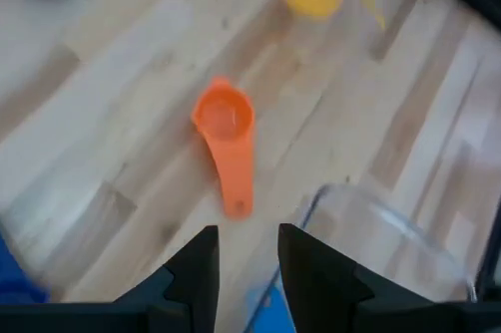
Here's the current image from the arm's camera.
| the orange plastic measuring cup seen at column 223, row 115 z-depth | 0.33m |
